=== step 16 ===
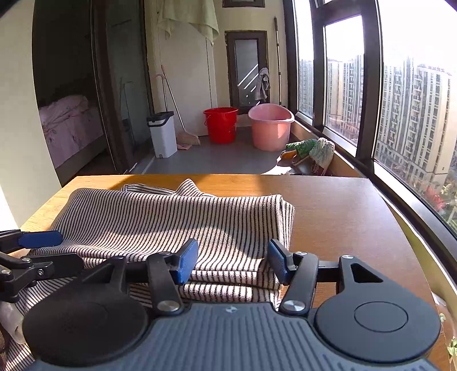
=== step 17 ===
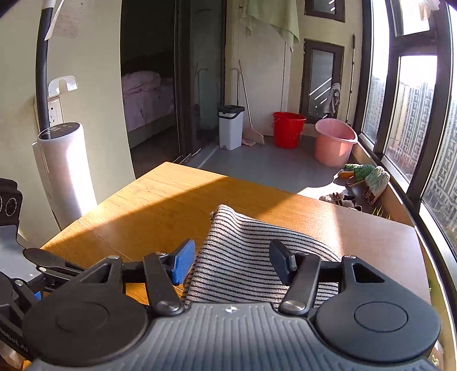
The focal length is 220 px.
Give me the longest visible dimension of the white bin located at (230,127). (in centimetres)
41
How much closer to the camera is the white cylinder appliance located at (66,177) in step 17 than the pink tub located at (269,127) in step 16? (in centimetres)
138
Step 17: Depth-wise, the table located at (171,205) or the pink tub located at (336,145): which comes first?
table
